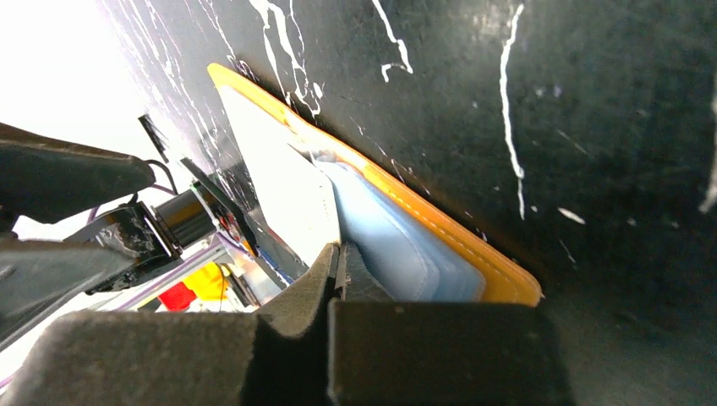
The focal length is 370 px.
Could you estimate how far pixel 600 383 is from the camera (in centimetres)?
8.4

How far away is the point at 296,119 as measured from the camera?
0.129 meters

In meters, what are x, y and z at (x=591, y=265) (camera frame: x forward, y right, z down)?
(0.069, 0.044, 0.011)

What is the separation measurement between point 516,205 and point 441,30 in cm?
3.7

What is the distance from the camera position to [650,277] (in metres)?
0.061

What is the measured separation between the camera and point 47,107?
1.801 ft

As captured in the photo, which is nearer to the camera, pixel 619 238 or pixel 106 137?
pixel 619 238

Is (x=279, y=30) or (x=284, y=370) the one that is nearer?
(x=284, y=370)

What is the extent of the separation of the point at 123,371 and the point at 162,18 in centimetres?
23.4

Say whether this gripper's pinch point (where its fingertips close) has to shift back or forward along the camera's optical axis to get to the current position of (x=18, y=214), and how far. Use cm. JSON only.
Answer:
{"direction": "forward", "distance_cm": 2.5}

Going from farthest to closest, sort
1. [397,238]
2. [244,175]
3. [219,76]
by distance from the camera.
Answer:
[244,175] > [219,76] > [397,238]

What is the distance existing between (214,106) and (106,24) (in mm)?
289

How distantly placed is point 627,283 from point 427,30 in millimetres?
59

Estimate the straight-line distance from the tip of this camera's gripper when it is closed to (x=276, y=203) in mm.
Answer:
60

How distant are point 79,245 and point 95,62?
58.0 centimetres

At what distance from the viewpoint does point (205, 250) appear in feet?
2.395

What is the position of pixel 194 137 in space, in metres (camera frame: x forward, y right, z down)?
(0.336, -0.151, -0.064)

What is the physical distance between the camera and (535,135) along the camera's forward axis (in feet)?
0.208

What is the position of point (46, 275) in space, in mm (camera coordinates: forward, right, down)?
(134, -116, 25)

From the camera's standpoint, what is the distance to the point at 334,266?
0.366ft

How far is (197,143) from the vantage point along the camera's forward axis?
34.1cm

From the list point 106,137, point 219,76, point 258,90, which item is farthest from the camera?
point 106,137

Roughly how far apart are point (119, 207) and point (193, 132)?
14.6 centimetres

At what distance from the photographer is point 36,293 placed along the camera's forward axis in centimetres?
14.0

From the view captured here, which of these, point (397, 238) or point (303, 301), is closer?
point (303, 301)

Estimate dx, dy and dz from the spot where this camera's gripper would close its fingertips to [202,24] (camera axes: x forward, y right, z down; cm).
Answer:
(1.4, -6.3, -9.9)

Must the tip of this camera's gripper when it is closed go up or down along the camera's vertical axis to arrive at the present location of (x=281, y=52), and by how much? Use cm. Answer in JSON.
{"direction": "up", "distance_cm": 6.8}
